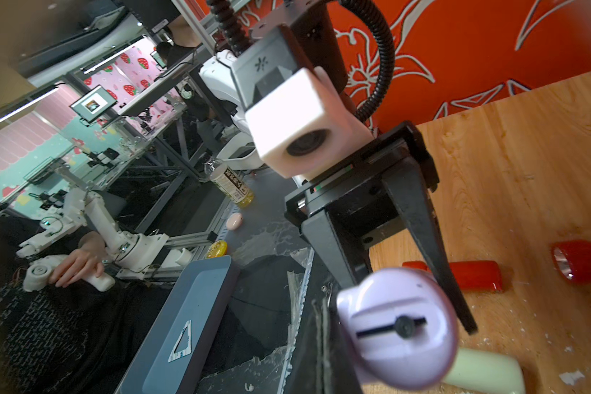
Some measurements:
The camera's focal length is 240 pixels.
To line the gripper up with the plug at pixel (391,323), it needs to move 21 mm right.
